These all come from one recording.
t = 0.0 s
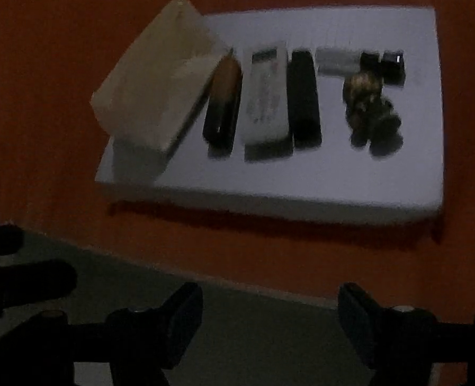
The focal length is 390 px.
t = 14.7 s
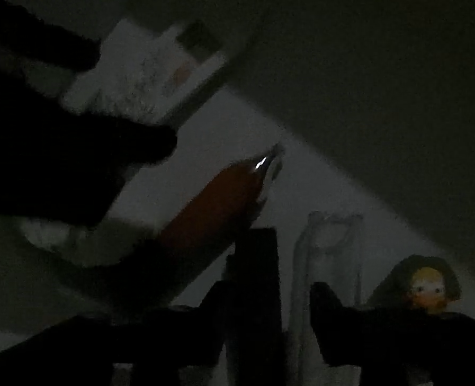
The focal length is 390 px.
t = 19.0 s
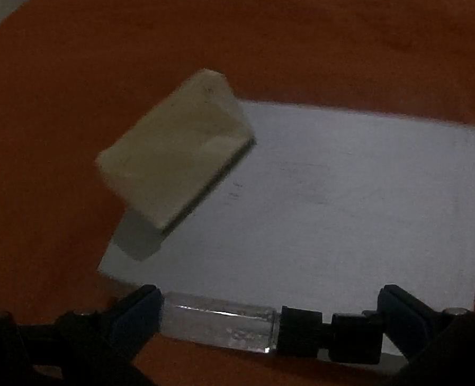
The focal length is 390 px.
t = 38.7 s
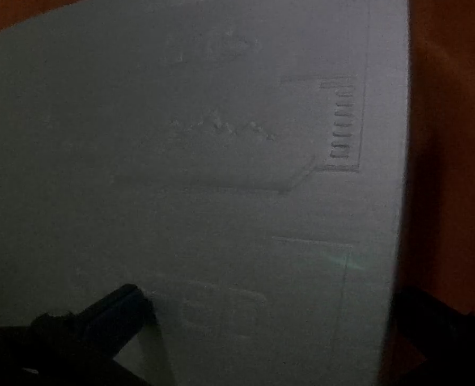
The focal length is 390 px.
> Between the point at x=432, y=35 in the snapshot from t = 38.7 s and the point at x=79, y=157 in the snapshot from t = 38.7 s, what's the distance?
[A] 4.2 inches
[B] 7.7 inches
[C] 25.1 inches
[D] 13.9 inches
[B]
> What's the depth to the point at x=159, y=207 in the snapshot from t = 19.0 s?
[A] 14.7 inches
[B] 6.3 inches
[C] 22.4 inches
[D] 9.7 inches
[A]
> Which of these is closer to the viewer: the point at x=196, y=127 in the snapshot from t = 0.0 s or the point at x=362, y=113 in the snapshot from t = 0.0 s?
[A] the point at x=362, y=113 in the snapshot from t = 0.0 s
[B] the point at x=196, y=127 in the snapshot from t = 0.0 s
[A]
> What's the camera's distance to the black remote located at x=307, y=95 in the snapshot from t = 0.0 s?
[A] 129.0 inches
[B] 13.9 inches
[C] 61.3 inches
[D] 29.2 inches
[B]
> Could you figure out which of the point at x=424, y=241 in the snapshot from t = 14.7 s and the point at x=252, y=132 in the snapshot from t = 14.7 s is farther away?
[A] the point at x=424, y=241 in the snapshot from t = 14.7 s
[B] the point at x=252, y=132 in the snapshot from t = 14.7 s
[B]
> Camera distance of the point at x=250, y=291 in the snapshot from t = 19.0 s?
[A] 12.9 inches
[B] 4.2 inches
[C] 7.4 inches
[A]
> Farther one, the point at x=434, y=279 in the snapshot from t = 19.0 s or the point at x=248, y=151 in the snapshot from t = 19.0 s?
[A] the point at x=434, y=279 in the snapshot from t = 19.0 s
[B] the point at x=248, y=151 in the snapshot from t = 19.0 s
[B]
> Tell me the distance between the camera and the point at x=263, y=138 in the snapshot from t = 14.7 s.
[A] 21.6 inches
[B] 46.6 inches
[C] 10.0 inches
[C]
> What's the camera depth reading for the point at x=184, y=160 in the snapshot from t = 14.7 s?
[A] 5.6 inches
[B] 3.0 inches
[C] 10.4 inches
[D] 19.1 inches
[C]
